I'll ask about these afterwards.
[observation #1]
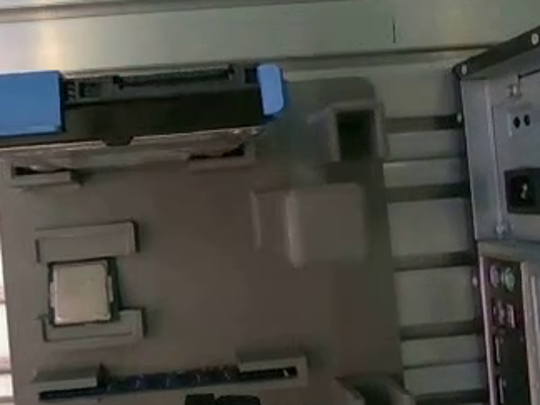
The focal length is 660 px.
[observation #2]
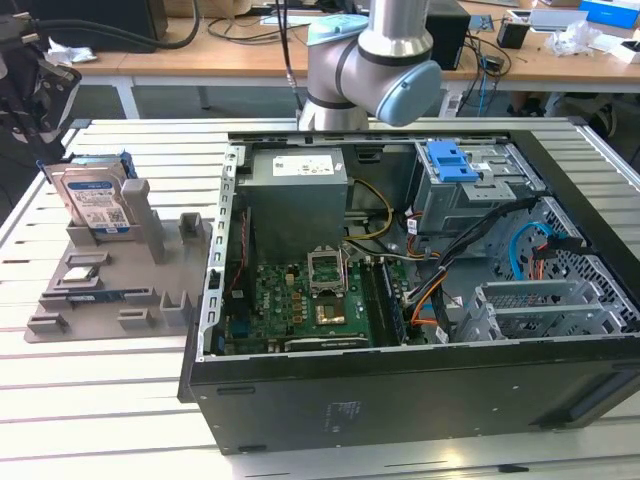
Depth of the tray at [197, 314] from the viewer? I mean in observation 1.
Approximately 368 mm
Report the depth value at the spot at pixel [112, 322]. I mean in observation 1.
Approximately 353 mm
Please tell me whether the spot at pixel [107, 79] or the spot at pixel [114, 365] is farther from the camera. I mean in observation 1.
The spot at pixel [114, 365]
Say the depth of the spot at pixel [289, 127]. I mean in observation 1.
Approximately 378 mm
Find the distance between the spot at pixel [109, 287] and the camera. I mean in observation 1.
Approximately 353 mm
